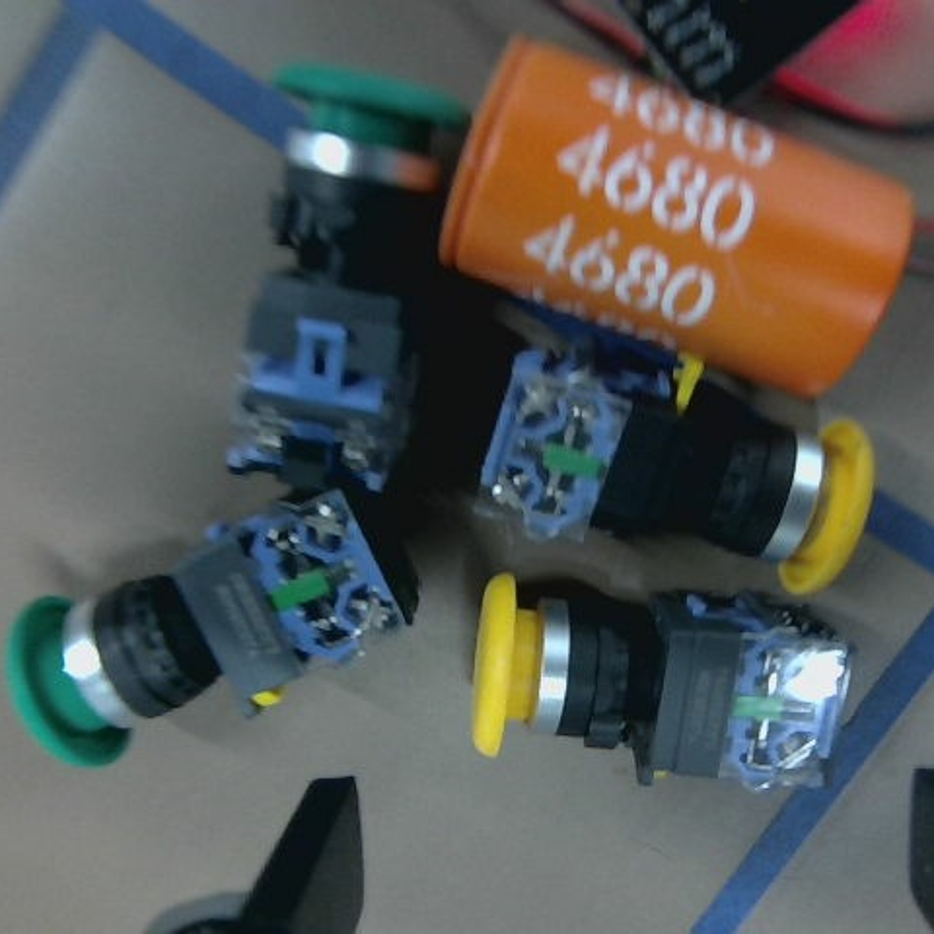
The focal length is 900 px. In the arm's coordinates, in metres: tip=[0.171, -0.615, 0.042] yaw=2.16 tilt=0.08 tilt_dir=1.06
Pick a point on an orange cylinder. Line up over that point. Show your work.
Orange cylinder: at (615, 199)
Spot straight below the gripper: (612, 720)
Error right in the picture ≈ -0.002 m
Error up in the picture ≈ 0.103 m
Picture right, in the arm's axes = (cos(yaw), sin(yaw)) = (cos(2.16), sin(2.16)) = (-0.556, 0.831)
Picture up, in the arm's axes = (-sin(yaw), cos(yaw)) = (-0.831, -0.556)
Move = error right × picture right + error up × picture up = -0.002 × (-0.556, 0.831) + 0.103 × (-0.831, -0.556) = (-0.084, -0.059) m
Target = tip + move = (0.171, -0.615) + (-0.084, -0.059) = (0.087, -0.674) m
Length of the move = √((-0.084)² + (-0.059)²) = 0.103 m
Lined up to begin with (within 0.02 m)? 0.103 ≥ 0.02, so no
